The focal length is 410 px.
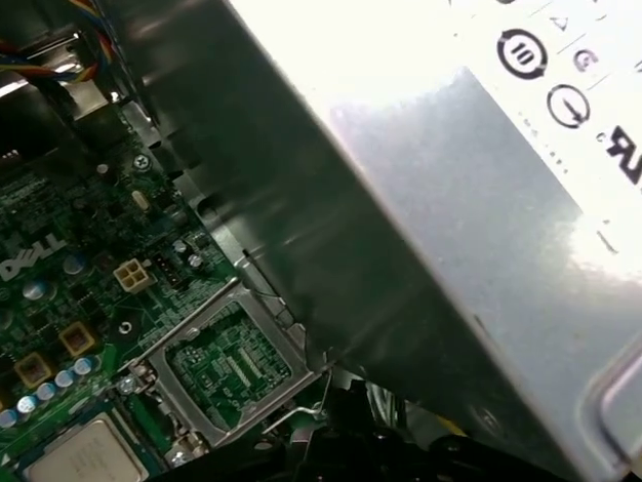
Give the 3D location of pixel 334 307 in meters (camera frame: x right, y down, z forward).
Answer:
(0.003, 0.015, 0.094)

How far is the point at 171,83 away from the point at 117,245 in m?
0.098

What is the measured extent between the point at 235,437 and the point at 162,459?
0.028 m

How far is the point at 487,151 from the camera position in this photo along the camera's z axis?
45 millimetres

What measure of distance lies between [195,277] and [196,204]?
0.034m

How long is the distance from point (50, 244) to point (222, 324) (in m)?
0.078

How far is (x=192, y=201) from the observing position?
18.4 cm

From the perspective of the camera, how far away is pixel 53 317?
6.33 inches

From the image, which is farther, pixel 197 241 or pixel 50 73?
pixel 197 241

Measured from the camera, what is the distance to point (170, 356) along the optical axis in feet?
0.542

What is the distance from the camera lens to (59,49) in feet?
0.475

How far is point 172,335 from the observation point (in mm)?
167

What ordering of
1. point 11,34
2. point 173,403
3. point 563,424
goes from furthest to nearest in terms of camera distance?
1. point 173,403
2. point 11,34
3. point 563,424

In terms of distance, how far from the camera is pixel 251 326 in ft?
0.570

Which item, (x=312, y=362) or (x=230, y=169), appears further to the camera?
(x=312, y=362)

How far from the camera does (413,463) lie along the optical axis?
0.321ft

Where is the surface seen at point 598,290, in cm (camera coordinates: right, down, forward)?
(3.0, 0.5, 4.3)

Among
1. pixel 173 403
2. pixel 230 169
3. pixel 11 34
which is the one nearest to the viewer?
pixel 230 169

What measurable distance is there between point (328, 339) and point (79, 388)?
0.332 ft

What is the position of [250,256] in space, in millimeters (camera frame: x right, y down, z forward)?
(-32, 7, 183)

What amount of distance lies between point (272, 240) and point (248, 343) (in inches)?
2.98

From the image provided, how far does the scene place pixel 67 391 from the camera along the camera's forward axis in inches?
6.12

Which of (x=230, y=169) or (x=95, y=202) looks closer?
(x=230, y=169)
